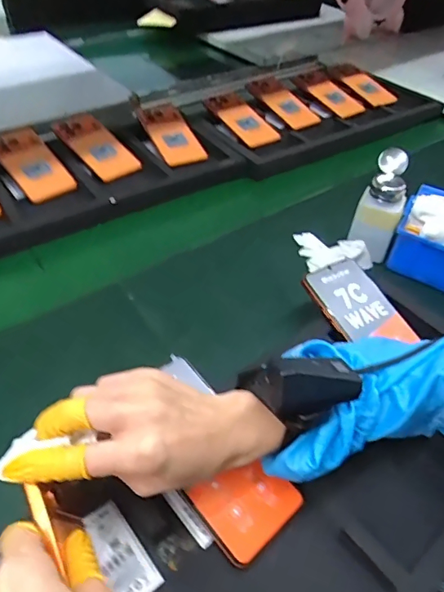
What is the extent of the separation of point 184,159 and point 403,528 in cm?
59.8

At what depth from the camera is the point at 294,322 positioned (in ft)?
1.635

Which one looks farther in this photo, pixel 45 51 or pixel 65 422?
pixel 45 51

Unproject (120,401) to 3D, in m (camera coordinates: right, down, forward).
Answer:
(-0.063, 0.065, 0.282)

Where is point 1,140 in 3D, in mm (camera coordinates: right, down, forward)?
(-342, -241, 710)

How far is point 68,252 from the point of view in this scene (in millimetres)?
589

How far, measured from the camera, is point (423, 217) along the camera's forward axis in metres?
0.525

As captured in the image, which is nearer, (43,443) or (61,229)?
(43,443)

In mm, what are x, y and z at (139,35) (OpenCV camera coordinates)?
(-209, -663, 1164)

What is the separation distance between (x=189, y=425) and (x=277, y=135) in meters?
0.632

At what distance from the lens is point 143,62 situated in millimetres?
1225

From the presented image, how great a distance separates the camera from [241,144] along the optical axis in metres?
0.769

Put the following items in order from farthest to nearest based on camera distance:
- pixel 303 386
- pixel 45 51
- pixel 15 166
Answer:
pixel 45 51 > pixel 15 166 > pixel 303 386

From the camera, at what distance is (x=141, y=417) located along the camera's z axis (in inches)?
10.84

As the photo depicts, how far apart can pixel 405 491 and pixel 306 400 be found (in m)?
0.153

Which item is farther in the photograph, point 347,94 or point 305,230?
point 347,94

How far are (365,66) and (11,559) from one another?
1.252 m

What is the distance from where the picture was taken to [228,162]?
733 mm

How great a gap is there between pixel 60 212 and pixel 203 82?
0.586 metres

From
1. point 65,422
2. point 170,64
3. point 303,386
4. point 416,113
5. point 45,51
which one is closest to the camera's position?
point 65,422

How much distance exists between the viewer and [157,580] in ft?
1.081

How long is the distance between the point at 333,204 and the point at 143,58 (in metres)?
0.839

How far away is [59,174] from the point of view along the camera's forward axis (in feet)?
2.245
